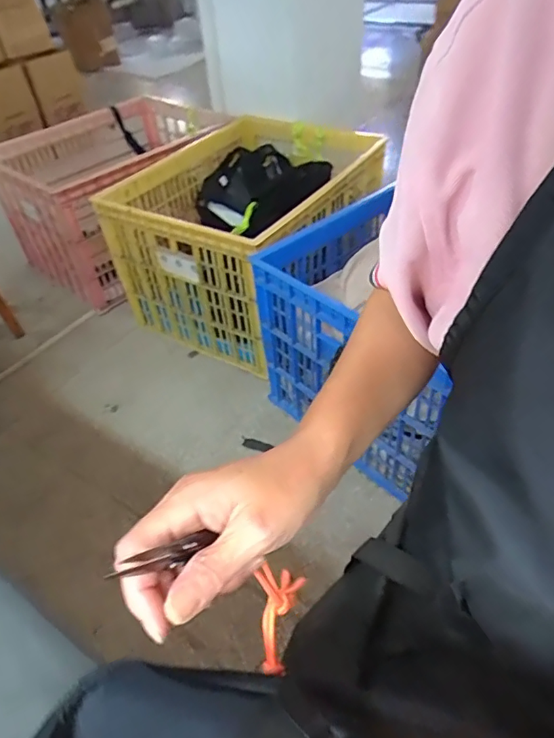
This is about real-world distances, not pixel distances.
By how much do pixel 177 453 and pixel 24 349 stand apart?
1092 mm

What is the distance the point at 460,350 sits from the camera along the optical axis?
0.775 ft

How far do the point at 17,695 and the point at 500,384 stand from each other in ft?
1.147

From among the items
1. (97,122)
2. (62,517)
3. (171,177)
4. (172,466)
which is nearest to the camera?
(62,517)

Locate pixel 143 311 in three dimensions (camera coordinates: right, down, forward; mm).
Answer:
(-507, -221, 1949)

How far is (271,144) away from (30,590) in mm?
1698

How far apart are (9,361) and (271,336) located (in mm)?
1376

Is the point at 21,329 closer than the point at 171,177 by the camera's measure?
No

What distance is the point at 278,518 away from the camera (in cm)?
24.4

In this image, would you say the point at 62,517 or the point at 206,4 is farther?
the point at 206,4

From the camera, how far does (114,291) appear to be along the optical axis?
2178mm

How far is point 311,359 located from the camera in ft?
4.415

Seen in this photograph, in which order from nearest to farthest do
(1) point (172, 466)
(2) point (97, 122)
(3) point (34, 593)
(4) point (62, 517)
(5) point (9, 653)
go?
(5) point (9, 653) < (3) point (34, 593) < (4) point (62, 517) < (1) point (172, 466) < (2) point (97, 122)

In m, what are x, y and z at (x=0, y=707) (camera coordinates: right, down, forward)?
(-0.176, 0.215, 0.325)

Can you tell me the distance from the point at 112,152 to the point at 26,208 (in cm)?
53.3

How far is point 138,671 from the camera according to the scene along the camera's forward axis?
229 mm

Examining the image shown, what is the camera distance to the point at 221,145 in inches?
78.67

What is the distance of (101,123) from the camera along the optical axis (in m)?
2.302

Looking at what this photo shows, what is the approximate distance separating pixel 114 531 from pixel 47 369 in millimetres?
805

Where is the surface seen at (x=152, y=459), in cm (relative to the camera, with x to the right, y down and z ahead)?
(-37.9, 27.6, 155.9)

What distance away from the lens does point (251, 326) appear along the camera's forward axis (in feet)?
5.300

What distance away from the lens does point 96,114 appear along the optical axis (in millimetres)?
2218
